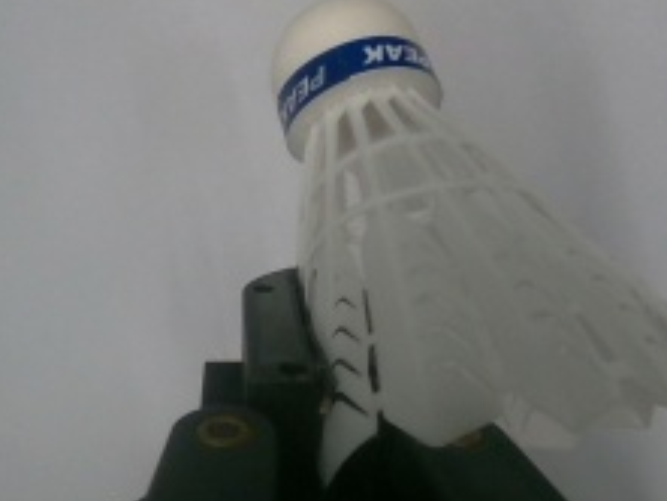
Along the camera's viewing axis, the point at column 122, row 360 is 173 millimetres out.
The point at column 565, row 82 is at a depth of 193 millimetres.
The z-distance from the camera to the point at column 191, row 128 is 184 millimetres.
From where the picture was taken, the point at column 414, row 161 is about 76 millimetres away.
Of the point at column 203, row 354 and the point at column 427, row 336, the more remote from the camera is the point at column 203, row 354.
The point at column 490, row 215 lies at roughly 74 millimetres from the camera.
